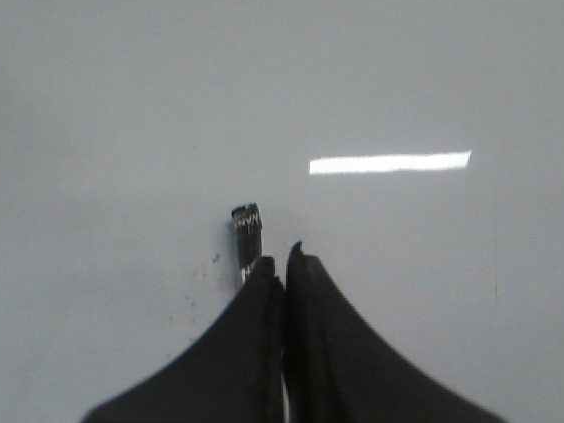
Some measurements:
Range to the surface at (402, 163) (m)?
0.386
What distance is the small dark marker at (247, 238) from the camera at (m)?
0.361
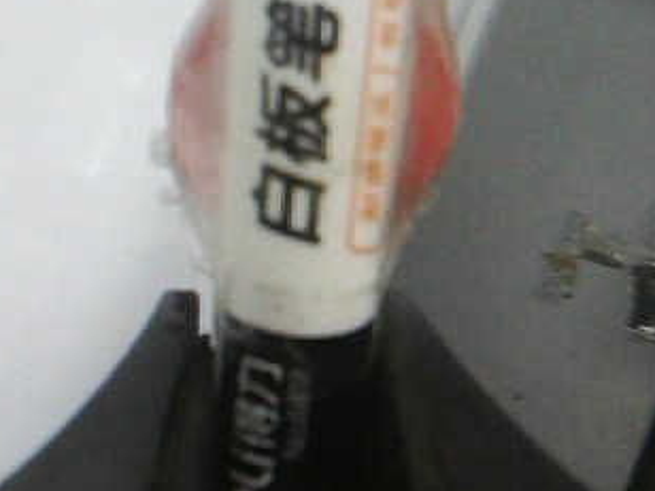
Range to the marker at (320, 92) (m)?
0.088
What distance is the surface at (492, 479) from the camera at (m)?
0.085
